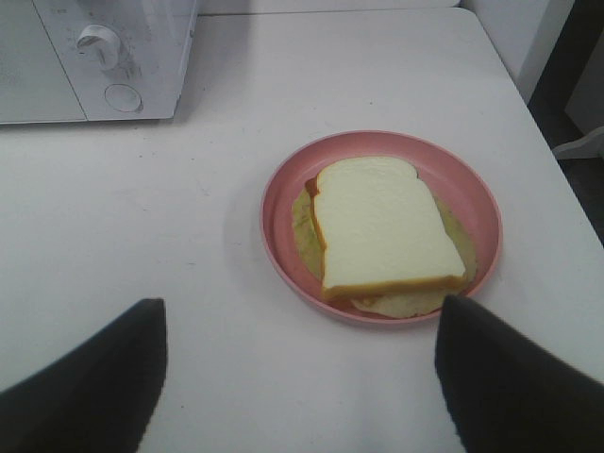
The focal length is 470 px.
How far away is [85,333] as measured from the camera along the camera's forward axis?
0.378 meters

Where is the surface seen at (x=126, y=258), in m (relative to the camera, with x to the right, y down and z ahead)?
(-0.156, 0.044, 0.423)

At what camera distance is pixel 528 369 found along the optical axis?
0.272 ft

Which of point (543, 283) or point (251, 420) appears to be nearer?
point (251, 420)

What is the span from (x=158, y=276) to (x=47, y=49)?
9.45 inches

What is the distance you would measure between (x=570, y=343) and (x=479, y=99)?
0.300 m

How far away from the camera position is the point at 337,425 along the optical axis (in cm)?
33.2

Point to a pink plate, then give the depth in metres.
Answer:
[282,194], 0.446 metres

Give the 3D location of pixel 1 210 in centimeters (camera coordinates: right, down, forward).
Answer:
(-29.0, 0.2, 45.9)

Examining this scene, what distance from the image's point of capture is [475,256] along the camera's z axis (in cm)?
39.7

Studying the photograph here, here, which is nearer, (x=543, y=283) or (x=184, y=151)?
(x=543, y=283)

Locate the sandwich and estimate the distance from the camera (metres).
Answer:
(382,237), 0.369 metres

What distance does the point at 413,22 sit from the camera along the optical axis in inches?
26.39

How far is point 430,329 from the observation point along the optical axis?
14.79 inches

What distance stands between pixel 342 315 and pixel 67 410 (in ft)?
0.968

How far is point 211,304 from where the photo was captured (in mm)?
393

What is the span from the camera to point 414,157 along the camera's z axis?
1.539 ft

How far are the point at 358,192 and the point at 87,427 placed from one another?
1.098ft

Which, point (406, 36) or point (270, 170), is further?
point (406, 36)
